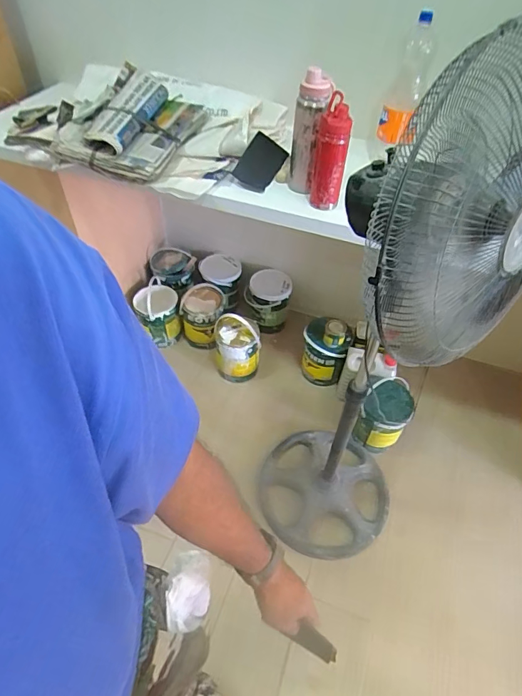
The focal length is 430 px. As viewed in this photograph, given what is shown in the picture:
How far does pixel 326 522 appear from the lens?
127.5 cm

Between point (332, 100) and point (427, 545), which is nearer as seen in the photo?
point (332, 100)

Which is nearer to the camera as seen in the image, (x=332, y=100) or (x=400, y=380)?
(x=332, y=100)

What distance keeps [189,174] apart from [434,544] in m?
1.28

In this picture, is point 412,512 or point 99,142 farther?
point 412,512

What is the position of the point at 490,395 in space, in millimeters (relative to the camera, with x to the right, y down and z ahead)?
(957, 200, 1781)

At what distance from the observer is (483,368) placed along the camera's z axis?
70.72 inches

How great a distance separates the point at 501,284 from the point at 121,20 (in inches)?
47.85

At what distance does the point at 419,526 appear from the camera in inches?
52.77

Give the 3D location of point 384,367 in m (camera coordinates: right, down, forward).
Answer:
(0.416, 0.064, 1.438)

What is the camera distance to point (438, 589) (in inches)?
48.49

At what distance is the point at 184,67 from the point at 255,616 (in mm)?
1517

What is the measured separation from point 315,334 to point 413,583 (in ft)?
2.68

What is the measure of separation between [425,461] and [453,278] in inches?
40.96

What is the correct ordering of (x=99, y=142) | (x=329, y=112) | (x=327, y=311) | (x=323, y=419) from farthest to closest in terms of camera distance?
1. (x=327, y=311)
2. (x=323, y=419)
3. (x=99, y=142)
4. (x=329, y=112)

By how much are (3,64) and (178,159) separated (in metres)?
0.63

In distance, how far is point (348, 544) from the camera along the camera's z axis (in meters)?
1.24

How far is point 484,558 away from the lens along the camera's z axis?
129.2cm

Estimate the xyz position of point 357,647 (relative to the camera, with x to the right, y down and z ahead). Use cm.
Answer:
(25.2, 78.5, 111.9)

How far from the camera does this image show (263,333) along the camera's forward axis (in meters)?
1.82

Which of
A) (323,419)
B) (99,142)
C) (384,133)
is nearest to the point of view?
(99,142)

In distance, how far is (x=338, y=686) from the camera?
3.483ft

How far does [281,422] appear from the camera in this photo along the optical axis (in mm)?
1622
